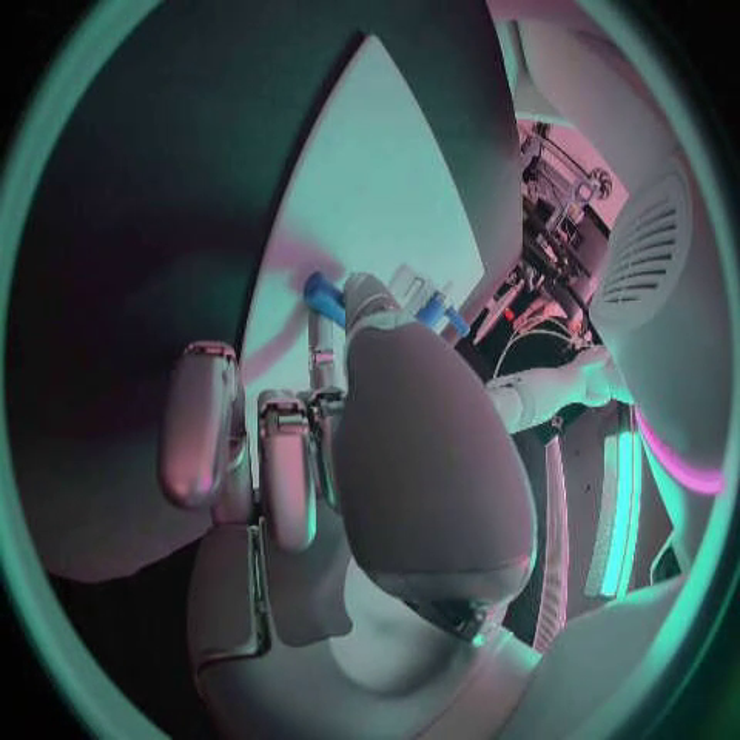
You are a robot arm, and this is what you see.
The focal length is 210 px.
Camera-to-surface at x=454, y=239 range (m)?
0.187 metres

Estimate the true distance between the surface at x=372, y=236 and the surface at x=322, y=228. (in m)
0.037 metres

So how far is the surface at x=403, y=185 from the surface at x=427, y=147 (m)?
0.025 metres

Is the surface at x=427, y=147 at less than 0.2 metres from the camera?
yep

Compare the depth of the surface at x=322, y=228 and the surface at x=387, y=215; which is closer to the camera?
the surface at x=322, y=228

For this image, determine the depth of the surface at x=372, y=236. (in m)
0.119 metres

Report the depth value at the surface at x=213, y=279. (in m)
0.075 metres

